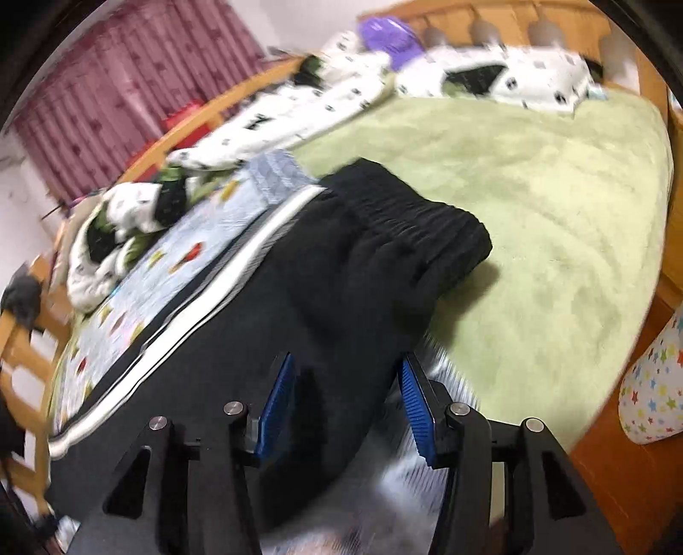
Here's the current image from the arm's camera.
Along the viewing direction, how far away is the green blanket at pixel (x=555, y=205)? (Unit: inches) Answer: About 6.9 in.
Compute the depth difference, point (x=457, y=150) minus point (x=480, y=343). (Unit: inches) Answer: 5.7 in, approximately.
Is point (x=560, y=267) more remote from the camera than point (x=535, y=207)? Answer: no
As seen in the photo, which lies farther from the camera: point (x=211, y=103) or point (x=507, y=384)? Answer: Point (x=211, y=103) is farther.
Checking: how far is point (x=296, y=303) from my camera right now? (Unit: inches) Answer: Its depth is about 6.3 in.
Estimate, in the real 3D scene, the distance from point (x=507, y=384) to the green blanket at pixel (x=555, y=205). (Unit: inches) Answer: Best guess: 6.8 in.
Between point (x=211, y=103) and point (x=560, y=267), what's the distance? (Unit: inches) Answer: Roughly 46.1 in.
